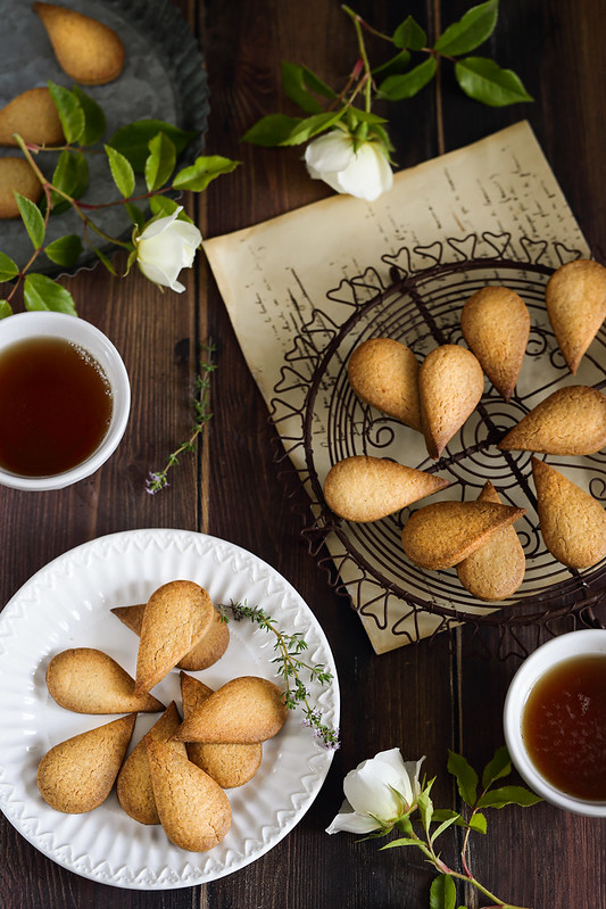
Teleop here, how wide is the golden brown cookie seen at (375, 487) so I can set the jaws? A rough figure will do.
roughly 3 cm
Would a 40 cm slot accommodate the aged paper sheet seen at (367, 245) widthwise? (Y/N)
Y
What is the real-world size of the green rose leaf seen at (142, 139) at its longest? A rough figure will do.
roughly 5 cm
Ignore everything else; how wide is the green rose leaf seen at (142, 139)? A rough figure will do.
roughly 3 cm
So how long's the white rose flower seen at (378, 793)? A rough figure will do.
roughly 6 cm
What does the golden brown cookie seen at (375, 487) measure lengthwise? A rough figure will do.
roughly 7 cm
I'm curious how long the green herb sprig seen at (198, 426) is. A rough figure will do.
roughly 9 cm
